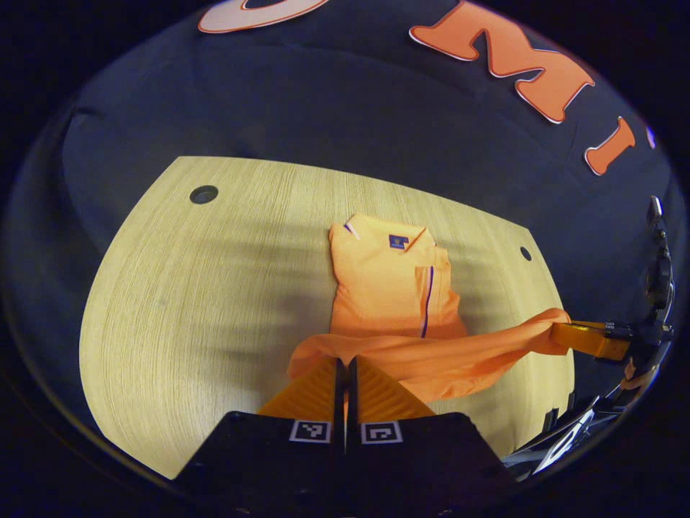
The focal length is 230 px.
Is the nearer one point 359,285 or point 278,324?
point 278,324

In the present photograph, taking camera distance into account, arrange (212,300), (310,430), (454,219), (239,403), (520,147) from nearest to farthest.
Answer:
1. (310,430)
2. (239,403)
3. (212,300)
4. (520,147)
5. (454,219)

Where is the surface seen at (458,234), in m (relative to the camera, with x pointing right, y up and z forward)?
(0.273, 0.069, 0.501)

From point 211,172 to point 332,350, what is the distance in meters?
0.505

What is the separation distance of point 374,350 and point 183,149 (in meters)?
0.599

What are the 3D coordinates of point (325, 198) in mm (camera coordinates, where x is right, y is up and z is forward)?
(-41, 140, 458)

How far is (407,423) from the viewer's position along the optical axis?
6.3 cm

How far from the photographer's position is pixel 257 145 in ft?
1.362

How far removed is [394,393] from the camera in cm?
9.5

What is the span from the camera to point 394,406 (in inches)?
3.32

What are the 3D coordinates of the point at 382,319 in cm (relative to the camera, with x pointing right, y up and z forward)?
(5.3, -9.7, 31.2)

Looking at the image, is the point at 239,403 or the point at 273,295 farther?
the point at 273,295

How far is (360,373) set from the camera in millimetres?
120

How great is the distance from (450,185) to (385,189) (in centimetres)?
16.7

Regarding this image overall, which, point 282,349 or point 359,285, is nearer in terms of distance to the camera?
point 282,349

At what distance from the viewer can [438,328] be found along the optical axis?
0.325m

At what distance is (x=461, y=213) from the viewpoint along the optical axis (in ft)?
1.851

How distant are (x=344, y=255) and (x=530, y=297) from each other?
503mm

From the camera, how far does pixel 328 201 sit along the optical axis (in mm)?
456

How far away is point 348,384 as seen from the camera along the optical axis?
0.358 ft

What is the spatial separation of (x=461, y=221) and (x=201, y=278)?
593 mm

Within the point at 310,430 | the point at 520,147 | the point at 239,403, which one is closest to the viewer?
the point at 310,430

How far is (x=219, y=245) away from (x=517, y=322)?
612 mm
